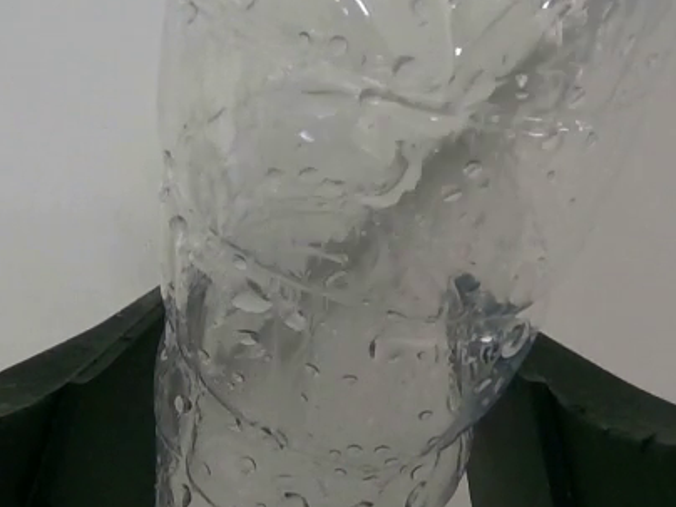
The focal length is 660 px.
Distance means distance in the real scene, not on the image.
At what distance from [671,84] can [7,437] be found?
1.405 ft

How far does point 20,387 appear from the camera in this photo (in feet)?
0.279

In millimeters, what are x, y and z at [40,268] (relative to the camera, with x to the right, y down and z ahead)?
(-165, 8, 367)

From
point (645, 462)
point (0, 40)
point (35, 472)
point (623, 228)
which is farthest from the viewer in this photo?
point (623, 228)

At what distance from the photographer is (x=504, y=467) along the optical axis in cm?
9.3

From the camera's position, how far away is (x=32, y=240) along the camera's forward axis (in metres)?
0.361

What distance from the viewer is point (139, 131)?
1.197 ft

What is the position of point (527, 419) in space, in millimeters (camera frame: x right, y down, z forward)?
(23, 20, 80)

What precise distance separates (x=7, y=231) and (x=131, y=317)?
10.97 inches

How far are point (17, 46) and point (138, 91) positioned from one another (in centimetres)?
6.3

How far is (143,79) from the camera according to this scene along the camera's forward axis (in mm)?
356

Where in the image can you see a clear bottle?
(370, 143)

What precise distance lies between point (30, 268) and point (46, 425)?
1.060 ft

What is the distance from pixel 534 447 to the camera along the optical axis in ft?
0.254

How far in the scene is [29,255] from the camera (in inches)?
14.26

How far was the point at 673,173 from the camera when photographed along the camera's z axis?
0.359 metres

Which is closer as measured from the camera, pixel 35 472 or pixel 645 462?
pixel 645 462

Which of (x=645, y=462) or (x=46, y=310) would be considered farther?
(x=46, y=310)
